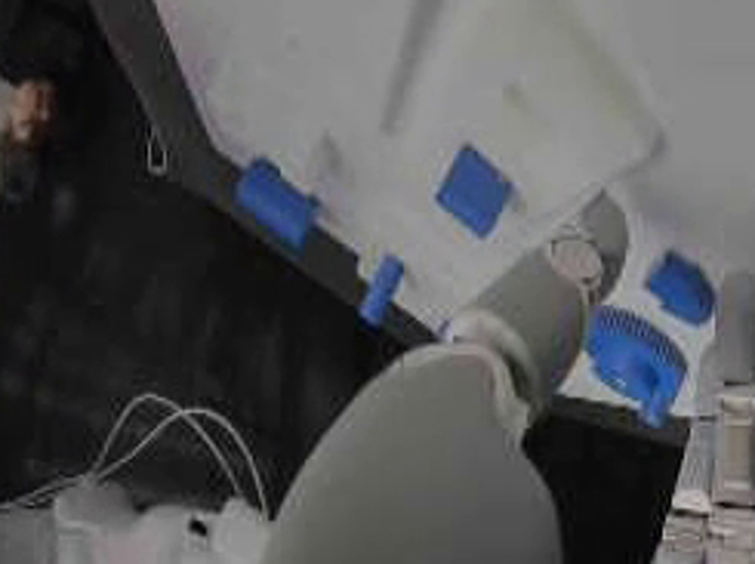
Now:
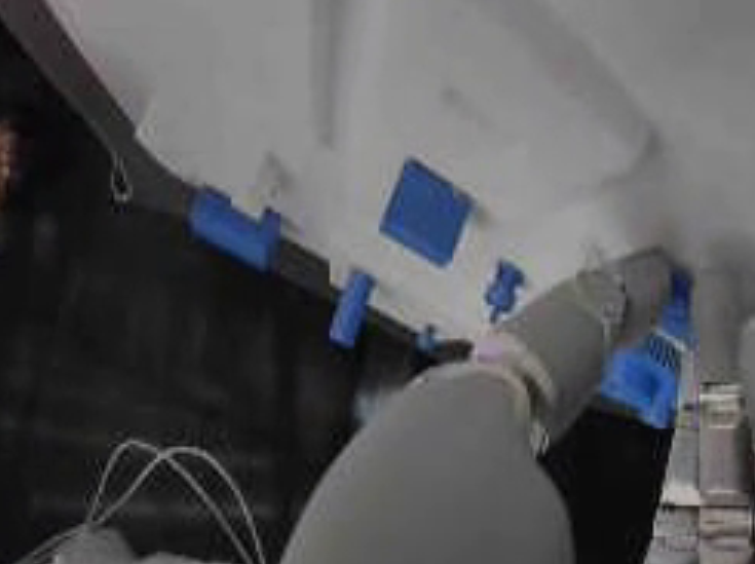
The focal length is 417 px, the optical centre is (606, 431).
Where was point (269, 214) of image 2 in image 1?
[311, 198]
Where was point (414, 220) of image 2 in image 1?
[465, 193]
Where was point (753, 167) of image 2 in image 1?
[735, 164]
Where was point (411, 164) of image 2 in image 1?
[466, 150]
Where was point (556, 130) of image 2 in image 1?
[589, 127]
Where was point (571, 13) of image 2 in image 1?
[608, 41]
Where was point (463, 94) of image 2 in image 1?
[521, 92]
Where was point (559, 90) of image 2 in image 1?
[595, 95]
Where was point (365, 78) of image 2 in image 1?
[437, 73]
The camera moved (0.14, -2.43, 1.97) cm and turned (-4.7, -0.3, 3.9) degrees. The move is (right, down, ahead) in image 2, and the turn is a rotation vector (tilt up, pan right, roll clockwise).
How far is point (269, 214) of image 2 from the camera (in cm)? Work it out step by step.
Same point in image 1: (311, 198)
Lens distortion: too large to triangulate
Depth ~ 21.0 cm
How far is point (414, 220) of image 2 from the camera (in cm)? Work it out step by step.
Same point in image 1: (465, 193)
Lens distortion: too large to triangulate
Depth ~ 10.0 cm
